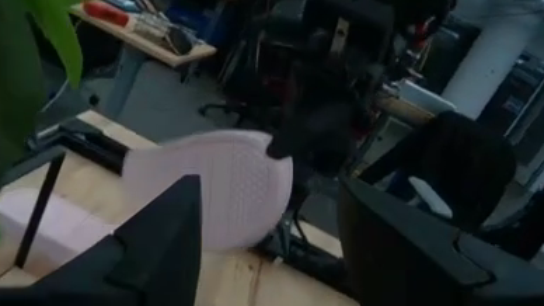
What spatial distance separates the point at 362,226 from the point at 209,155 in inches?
11.74

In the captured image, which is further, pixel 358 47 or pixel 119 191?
pixel 119 191

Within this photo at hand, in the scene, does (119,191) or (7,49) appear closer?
(7,49)

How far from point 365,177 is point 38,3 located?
248.2 cm

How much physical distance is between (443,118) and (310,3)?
2.086m

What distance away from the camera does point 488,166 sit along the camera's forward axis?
2.156m

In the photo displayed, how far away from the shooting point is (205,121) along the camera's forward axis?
3771 millimetres

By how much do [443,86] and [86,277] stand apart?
5332 mm

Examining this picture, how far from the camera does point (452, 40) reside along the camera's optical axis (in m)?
4.875

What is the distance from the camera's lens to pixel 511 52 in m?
4.851

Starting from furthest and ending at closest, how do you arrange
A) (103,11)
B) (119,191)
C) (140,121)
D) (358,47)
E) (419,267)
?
1. (140,121)
2. (103,11)
3. (119,191)
4. (358,47)
5. (419,267)

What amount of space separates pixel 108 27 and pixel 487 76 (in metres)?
4.210

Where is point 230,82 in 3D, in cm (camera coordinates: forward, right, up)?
(433.5, -40.8, 68.5)

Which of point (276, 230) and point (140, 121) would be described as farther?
point (140, 121)

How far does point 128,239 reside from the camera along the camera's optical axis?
0.071m

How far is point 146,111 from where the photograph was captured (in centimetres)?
335.4

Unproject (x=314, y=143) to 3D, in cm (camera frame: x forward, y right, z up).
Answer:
(36.5, 3.3, 0.8)

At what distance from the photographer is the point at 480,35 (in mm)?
4844

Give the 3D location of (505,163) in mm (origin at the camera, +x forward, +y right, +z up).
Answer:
(2176, 1056, -44)

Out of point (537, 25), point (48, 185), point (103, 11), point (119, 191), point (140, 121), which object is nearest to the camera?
point (48, 185)

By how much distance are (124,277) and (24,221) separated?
482mm

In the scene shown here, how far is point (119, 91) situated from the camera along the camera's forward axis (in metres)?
2.531

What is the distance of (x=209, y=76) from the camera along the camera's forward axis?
484.0cm
